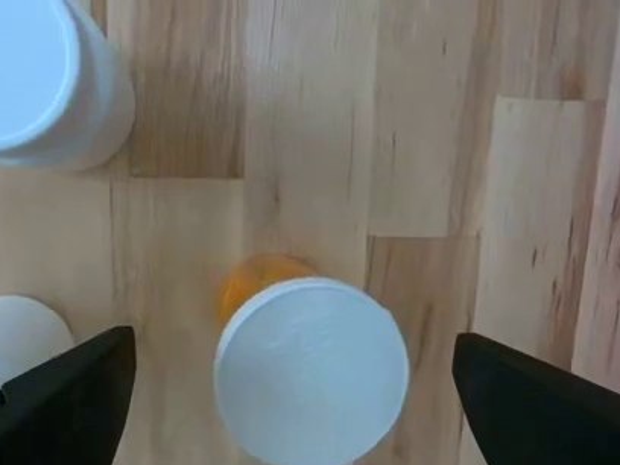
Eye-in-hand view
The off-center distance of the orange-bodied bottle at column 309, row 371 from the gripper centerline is 0.001 m to the right.
